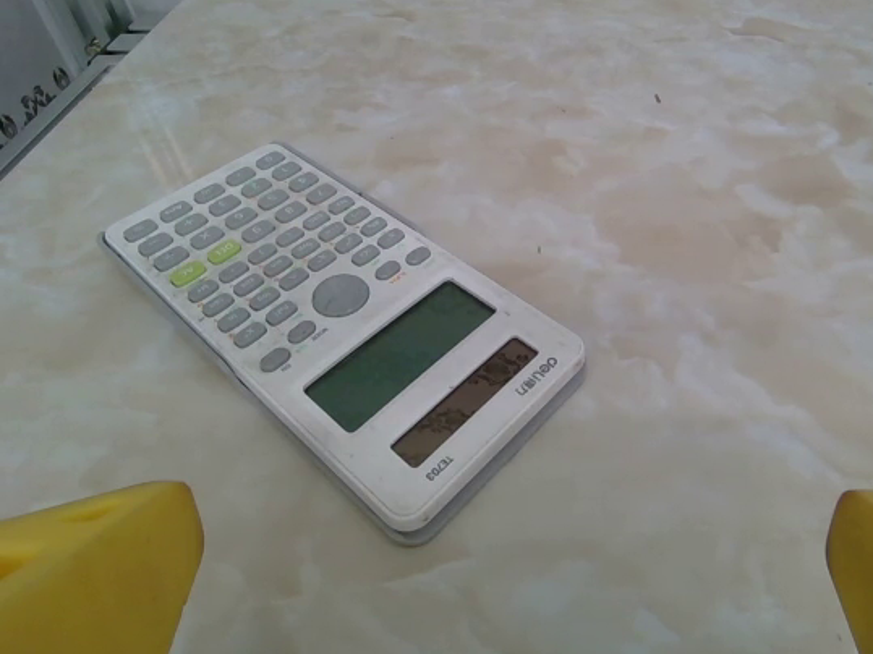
What's farther from the viewpoint: the white rectangular calculator or the pale marbled worktop? Answer in a sentence.
The pale marbled worktop is farther.
Does the width of the white rectangular calculator exceed 4 centimetres? Write 1 for yes and 0 for no.
1
